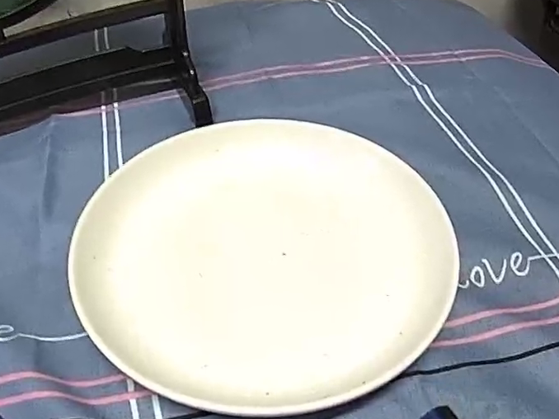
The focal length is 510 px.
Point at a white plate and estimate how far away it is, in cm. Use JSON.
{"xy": [253, 268], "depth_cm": 34.0}
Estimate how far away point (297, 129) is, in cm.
39.6
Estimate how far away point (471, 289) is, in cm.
31.3
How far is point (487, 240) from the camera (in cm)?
33.5
